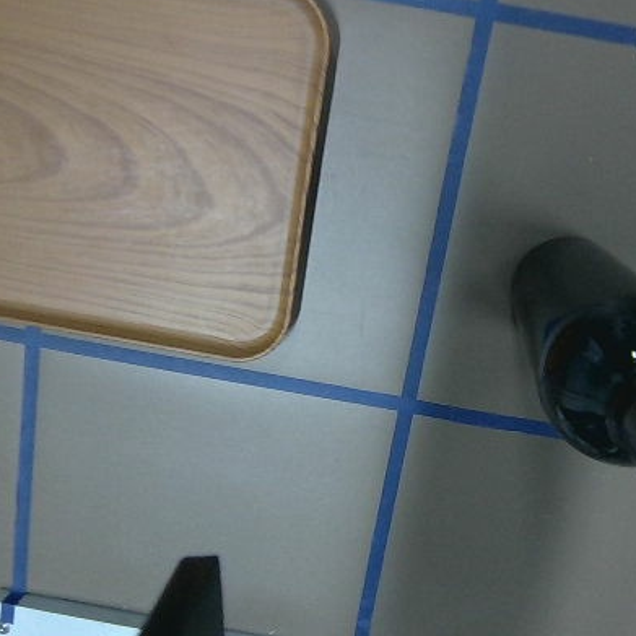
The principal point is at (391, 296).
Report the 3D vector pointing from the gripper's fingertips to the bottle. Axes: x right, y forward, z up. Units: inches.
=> (3.0, 4.9, 1.3)
